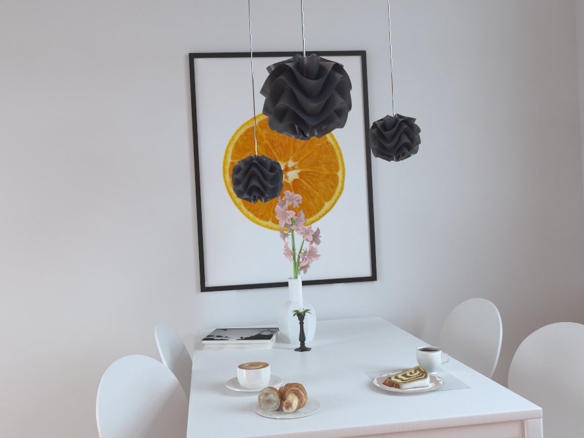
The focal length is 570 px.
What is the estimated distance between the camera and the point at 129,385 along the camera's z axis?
162 cm

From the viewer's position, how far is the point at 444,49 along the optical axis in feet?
8.87

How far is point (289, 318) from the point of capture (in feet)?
7.03

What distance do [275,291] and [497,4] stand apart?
5.59 feet

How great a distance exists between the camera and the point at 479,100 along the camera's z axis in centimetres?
273

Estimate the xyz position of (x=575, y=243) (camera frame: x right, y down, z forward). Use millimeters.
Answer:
(1361, 117, 2804)

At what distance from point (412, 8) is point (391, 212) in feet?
3.13

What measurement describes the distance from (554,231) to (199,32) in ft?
6.25

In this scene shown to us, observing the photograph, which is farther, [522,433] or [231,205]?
[231,205]

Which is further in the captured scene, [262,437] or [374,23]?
[374,23]

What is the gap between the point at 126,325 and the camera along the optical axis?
97.8 inches

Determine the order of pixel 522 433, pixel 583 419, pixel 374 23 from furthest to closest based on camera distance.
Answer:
pixel 374 23
pixel 583 419
pixel 522 433

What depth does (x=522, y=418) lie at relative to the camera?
1.36 metres

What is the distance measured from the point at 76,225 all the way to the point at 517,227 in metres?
2.02

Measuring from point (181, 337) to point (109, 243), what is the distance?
52cm

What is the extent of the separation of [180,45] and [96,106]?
1.49ft

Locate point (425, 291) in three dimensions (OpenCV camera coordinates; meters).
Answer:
(0.62, 0.34, 2.69)

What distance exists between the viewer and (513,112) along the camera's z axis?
276 cm

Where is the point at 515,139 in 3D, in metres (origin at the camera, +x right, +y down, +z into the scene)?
(1.06, -0.38, 2.76)

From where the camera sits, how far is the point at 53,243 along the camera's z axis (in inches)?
96.0

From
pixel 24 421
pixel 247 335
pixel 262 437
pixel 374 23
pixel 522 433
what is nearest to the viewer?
pixel 262 437

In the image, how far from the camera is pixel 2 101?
2.41 m

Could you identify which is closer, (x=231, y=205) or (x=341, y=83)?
(x=341, y=83)
